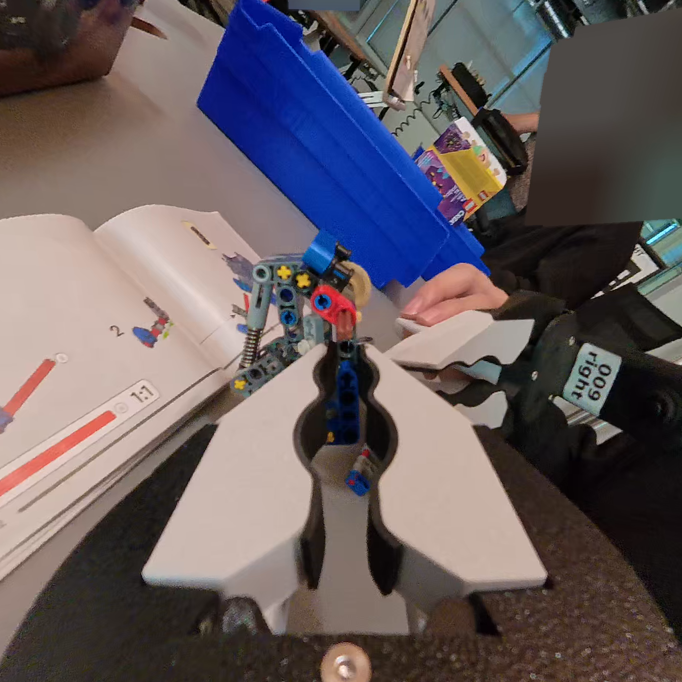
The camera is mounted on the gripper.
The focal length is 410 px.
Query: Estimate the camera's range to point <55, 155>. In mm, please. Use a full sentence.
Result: The camera sees point <55, 155> at a depth of 246 millimetres.
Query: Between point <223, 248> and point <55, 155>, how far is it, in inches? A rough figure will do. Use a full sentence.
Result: The estimated distance from point <223, 248> to point <55, 155> is 4 inches.
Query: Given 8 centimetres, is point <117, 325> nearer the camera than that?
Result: no
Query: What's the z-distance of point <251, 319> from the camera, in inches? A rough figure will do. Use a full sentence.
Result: Point <251, 319> sits 6 inches from the camera.
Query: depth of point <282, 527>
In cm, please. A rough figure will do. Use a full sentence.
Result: Point <282, 527> has a depth from the camera of 7 centimetres.
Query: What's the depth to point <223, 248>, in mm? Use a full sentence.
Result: Looking through the camera, point <223, 248> is about 284 millimetres away.
